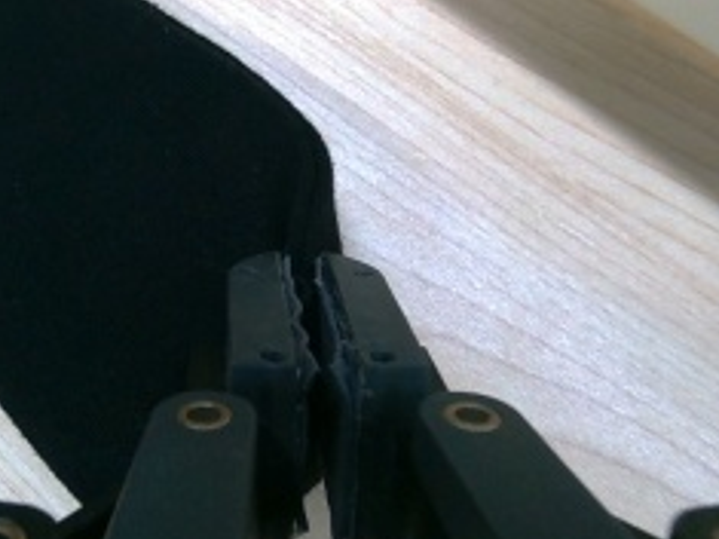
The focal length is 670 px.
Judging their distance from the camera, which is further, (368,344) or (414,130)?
(414,130)

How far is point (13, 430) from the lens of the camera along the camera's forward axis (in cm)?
13.2

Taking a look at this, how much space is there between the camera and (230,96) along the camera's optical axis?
0.135 metres

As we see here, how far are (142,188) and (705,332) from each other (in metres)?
0.112

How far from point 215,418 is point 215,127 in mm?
80

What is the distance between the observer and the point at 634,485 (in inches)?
5.21

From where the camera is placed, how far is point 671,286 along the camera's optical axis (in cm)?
13.8

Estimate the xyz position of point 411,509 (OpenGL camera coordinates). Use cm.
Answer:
(0.5, -2.5, -7.2)

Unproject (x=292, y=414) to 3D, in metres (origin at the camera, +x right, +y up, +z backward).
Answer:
(-0.008, -0.016, -0.073)

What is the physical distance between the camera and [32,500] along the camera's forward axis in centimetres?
12.7

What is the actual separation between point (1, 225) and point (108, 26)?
51 mm

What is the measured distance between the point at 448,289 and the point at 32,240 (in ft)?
0.288

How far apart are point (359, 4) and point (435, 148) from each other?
0.038 meters

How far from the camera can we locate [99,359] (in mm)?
125

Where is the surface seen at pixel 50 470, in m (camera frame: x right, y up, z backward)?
(-0.062, -0.041, -0.126)

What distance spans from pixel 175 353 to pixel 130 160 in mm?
42

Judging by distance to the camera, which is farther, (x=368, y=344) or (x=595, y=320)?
(x=595, y=320)

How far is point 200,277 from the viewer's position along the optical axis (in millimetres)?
126

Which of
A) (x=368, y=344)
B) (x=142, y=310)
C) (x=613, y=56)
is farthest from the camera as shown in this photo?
(x=613, y=56)

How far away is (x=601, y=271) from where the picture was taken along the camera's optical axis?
0.139 meters

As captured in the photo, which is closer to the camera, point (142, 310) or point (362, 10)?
point (142, 310)

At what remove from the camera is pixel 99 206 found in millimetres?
131

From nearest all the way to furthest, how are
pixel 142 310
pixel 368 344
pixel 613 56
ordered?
pixel 368 344 → pixel 142 310 → pixel 613 56
